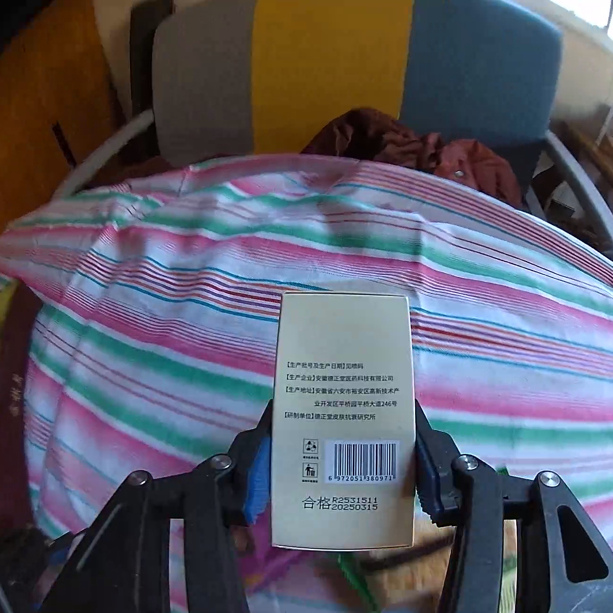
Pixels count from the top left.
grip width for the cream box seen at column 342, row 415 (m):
0.045
